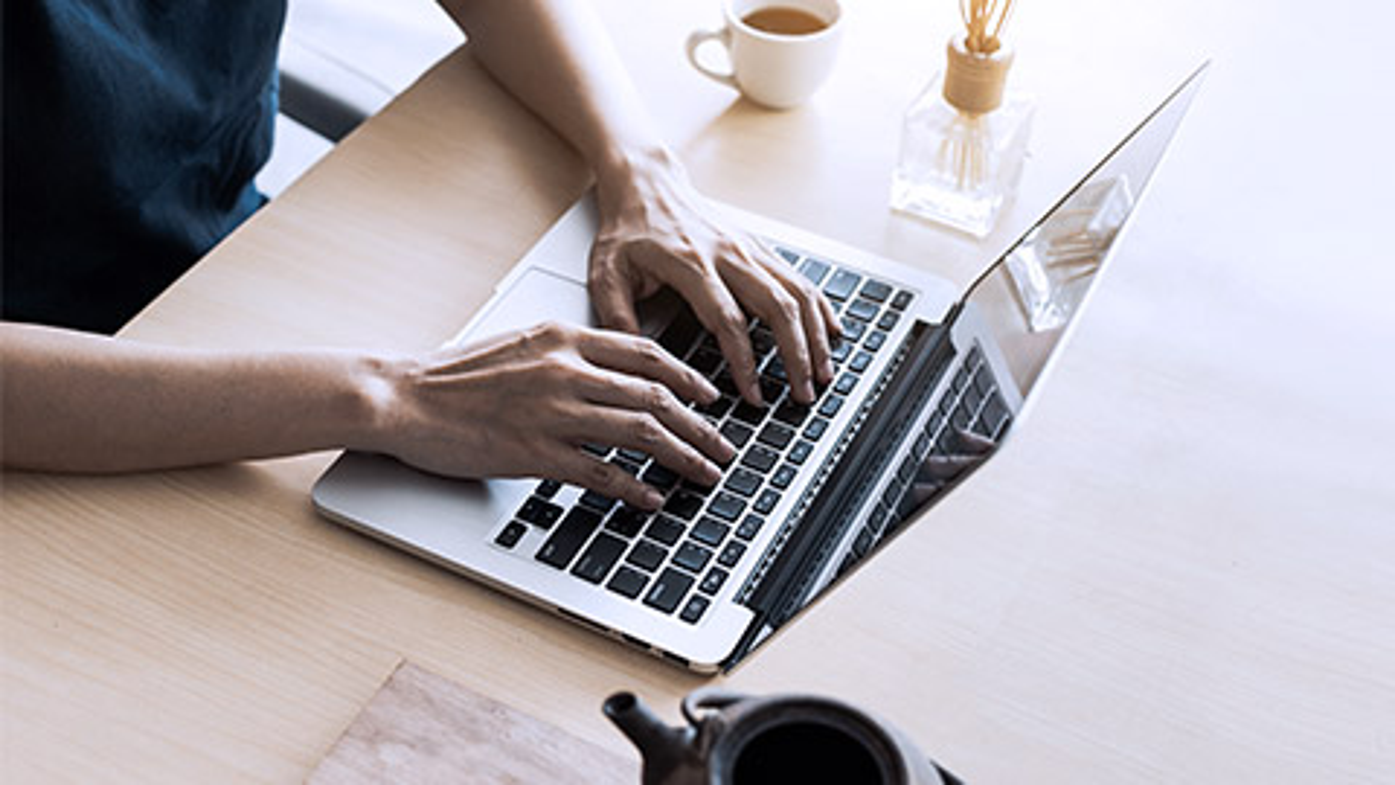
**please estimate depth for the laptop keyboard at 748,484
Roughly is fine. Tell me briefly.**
Maybe 104cm.

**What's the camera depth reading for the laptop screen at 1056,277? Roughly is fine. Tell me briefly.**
Approximately 103cm.

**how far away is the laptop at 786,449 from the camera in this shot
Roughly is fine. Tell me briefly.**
106cm or so.

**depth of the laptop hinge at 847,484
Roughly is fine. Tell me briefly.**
104cm or so.

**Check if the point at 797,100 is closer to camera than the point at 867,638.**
No.

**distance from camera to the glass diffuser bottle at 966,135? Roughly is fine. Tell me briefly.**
Maybe 117cm.

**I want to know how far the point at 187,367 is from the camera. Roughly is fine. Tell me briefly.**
Depth: 104cm.

